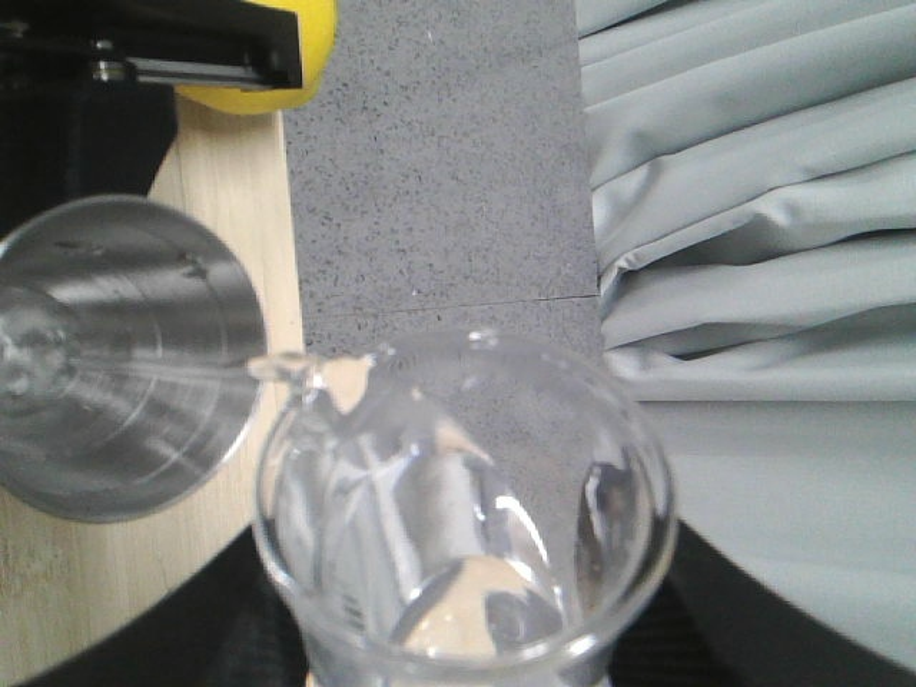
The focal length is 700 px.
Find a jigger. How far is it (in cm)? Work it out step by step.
Position in the image: (119, 289)
Edge pixels: (132, 196), (132, 517)
Apparent size = 517 - 196 = 321 px
Physical size ≈ 5.3 cm
Depth = focal length × physical size / apparent size = 700 × 5.3 / 321 = 11.6 cm
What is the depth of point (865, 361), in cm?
44.9
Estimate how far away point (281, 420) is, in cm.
10.7
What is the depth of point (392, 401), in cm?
11.2
